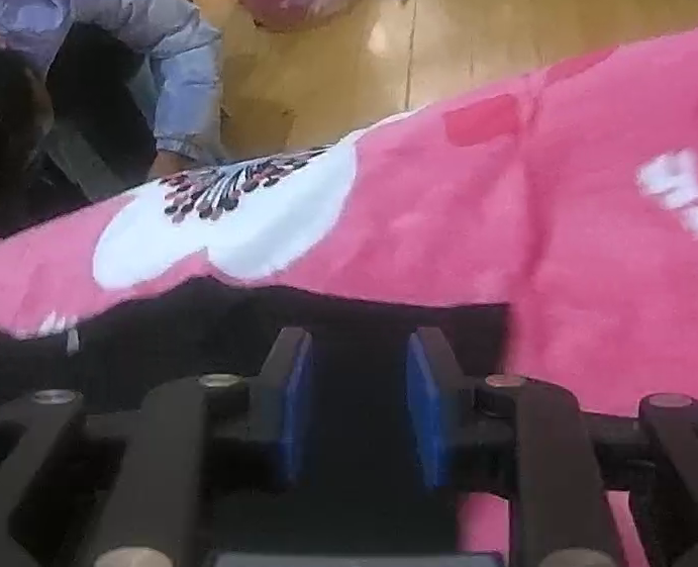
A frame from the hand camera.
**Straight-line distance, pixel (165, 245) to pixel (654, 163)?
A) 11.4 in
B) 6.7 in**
A)

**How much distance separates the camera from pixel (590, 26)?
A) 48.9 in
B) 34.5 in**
A)

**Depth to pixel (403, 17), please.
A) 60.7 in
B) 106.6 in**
A)

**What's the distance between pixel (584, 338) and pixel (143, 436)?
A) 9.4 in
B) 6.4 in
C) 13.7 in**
A)

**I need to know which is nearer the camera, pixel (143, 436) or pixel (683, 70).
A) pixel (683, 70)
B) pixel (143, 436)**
B)

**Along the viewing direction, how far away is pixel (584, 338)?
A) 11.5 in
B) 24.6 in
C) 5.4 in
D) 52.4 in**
A)

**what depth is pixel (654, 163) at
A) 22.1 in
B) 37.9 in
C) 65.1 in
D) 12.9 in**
D)

